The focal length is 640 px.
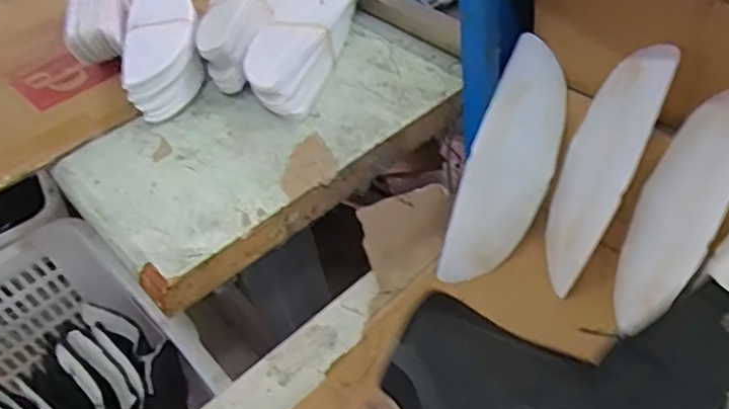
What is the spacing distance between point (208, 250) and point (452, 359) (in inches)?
11.80

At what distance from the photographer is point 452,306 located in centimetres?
34.8

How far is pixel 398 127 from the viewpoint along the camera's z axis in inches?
25.97

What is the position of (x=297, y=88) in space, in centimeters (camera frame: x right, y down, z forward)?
(-7.0, -12.1, 67.8)

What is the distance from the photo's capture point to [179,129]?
70.6cm

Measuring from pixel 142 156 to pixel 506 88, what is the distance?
1.248 feet

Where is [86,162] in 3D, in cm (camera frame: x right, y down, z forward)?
(-28.8, -4.4, 69.2)

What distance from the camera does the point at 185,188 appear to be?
2.083ft

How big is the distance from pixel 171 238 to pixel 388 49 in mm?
341

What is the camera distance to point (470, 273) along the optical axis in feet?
1.89

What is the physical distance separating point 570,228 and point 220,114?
0.39m

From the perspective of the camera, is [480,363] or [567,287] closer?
[480,363]

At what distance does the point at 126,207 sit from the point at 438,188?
29.8cm

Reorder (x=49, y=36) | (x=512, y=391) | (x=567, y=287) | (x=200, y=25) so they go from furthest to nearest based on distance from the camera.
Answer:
(x=49, y=36)
(x=200, y=25)
(x=567, y=287)
(x=512, y=391)

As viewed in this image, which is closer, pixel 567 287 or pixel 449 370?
pixel 449 370

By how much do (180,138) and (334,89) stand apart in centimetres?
17.1

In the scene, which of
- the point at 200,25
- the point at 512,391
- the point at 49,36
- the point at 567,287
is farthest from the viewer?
the point at 49,36

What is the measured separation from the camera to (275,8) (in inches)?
29.48

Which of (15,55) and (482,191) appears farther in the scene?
(15,55)

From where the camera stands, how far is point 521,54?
529 mm

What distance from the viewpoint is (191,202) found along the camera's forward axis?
61.7cm

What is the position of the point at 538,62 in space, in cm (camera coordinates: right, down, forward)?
(14.6, -11.9, 52.8)

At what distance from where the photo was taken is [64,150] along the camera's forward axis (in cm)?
70.6
